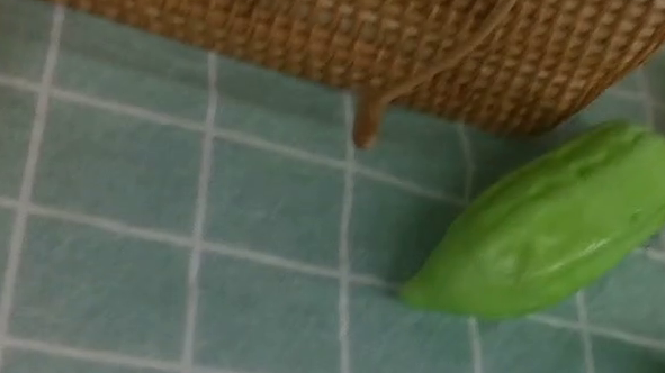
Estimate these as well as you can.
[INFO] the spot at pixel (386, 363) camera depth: 33.6 centimeters
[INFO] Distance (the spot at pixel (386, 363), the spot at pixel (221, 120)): 10.0 centimeters
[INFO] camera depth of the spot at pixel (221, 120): 35.5 centimeters
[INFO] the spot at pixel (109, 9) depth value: 34.7 centimeters
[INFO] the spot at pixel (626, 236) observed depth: 36.1 centimeters
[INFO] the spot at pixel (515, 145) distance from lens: 41.4 centimeters
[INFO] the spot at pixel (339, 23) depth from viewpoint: 34.2 centimeters
